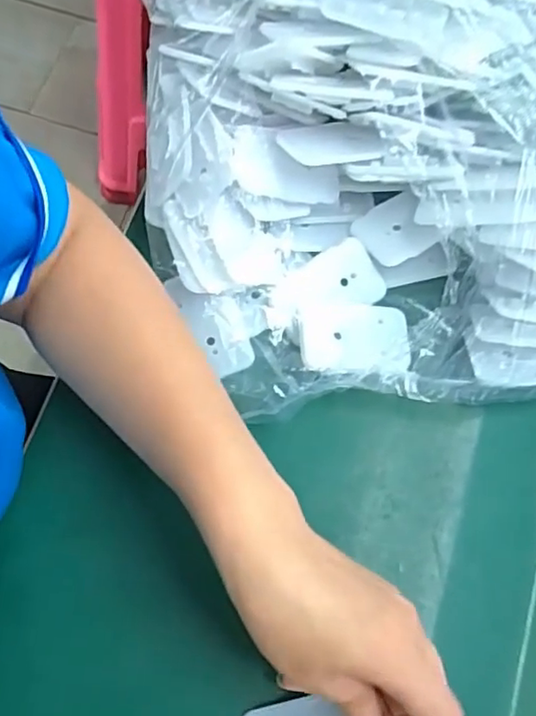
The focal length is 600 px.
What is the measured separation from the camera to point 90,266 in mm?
284

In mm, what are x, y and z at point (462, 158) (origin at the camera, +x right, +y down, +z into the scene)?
(111, -113, 382)

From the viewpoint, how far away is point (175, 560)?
0.32 metres

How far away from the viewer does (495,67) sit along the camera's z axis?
1.197 ft

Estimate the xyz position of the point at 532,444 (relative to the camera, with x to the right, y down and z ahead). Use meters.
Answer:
(0.154, 0.055, 0.367)

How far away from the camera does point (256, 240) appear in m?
0.37

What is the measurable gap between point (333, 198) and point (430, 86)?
0.252 ft

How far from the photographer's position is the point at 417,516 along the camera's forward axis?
34.0cm

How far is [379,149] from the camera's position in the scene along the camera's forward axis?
14.80 inches

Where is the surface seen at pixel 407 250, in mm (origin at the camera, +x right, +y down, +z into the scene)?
(81, -61, 381)

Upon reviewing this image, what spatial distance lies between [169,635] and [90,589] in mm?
51

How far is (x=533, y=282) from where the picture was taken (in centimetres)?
35.8

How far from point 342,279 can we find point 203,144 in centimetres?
11.6

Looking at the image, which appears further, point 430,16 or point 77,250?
point 430,16

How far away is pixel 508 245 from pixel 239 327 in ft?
0.51

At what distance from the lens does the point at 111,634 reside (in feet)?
0.99

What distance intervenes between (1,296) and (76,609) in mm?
169

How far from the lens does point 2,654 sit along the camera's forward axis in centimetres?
28.4

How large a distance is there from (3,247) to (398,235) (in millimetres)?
235
